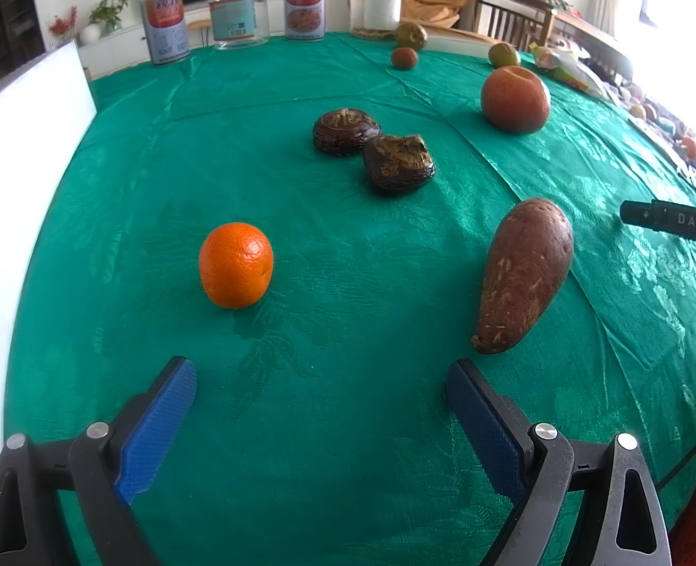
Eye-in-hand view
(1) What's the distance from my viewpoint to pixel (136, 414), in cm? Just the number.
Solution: 7.1
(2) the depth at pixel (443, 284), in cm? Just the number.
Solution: 14.5
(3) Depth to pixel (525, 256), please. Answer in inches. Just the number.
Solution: 4.6
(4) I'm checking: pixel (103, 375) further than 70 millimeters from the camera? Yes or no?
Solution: yes
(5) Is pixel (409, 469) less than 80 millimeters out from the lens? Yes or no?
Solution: no
